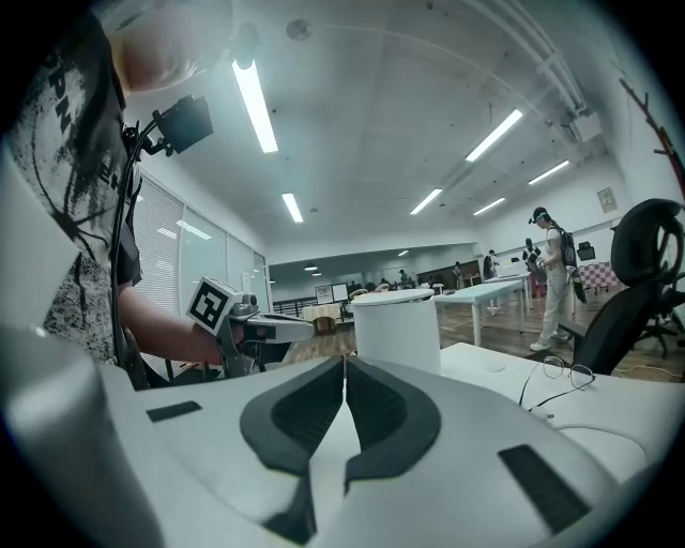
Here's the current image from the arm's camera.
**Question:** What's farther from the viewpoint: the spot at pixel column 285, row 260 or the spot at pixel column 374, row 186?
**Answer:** spot at pixel column 285, row 260

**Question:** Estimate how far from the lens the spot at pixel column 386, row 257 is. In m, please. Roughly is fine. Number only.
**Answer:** 5.4

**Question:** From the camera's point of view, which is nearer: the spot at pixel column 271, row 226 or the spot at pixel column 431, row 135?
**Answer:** spot at pixel column 431, row 135

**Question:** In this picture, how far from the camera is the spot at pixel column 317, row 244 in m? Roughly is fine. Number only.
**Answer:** 5.0

